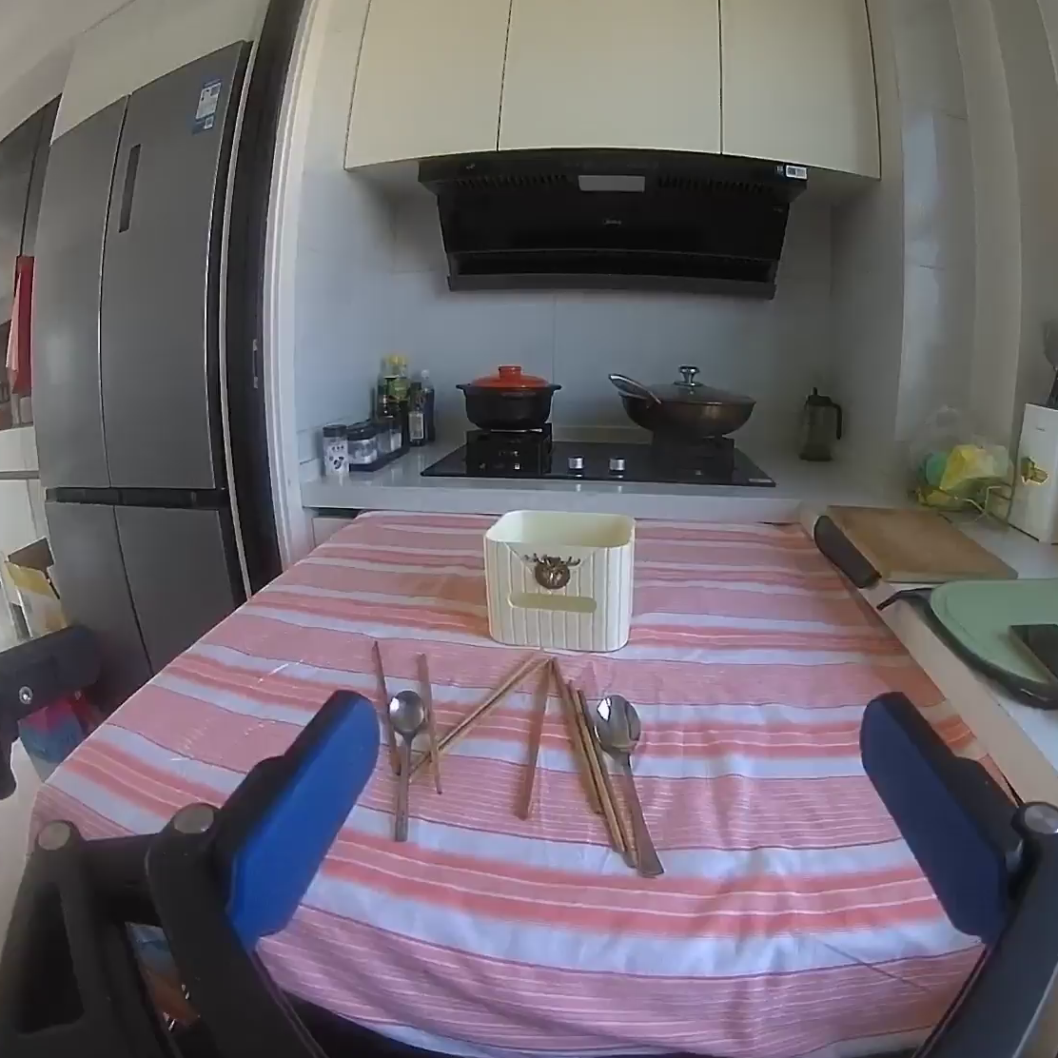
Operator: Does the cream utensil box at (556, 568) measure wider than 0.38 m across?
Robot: No.
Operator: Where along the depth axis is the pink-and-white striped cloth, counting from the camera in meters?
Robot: 0.289
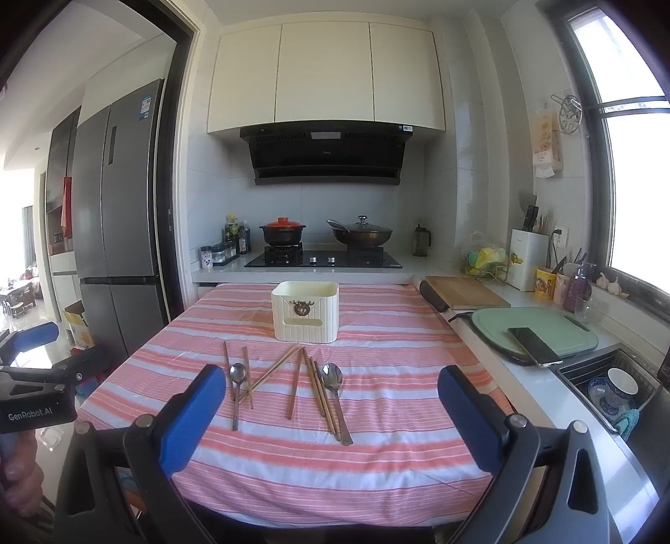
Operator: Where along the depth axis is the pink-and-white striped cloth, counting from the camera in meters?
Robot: 0.283
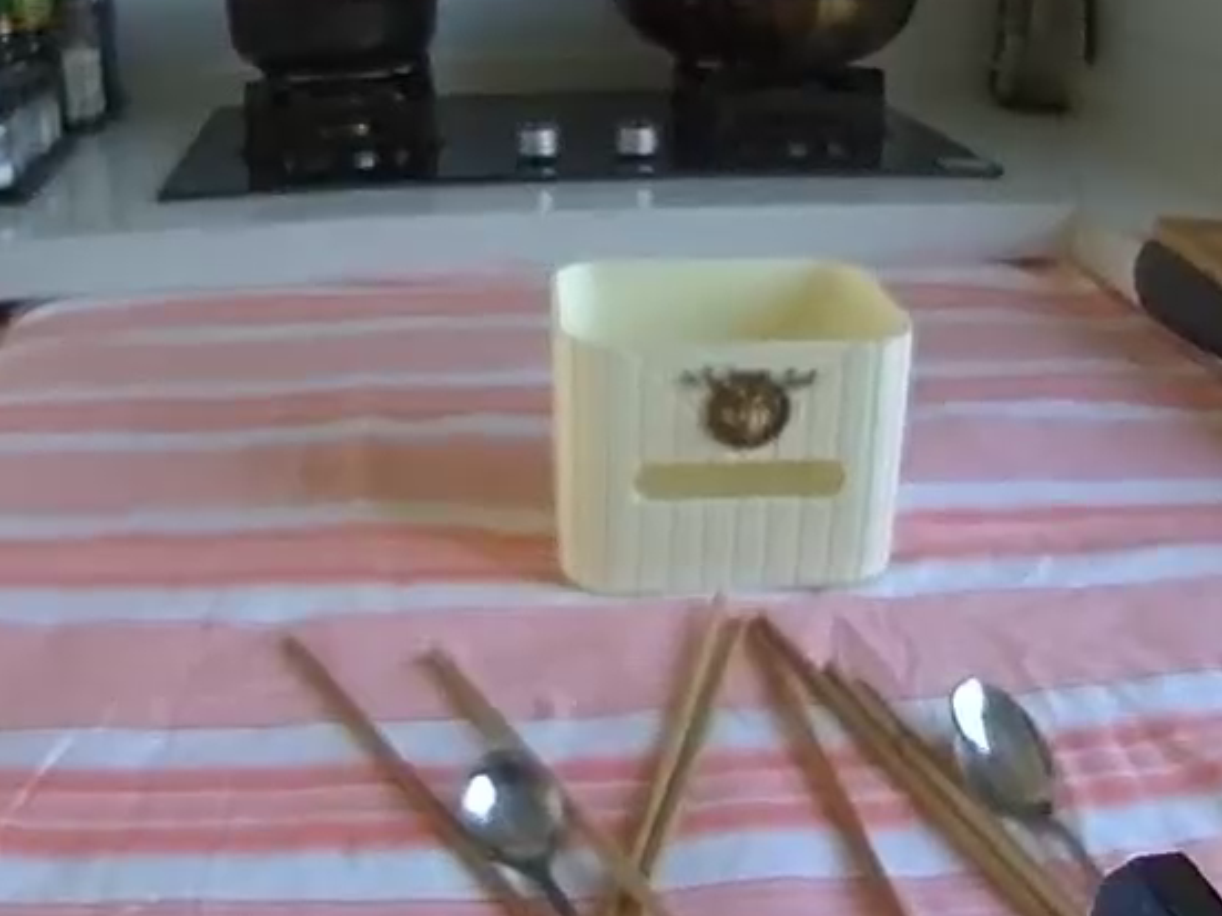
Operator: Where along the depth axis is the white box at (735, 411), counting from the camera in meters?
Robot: 0.600
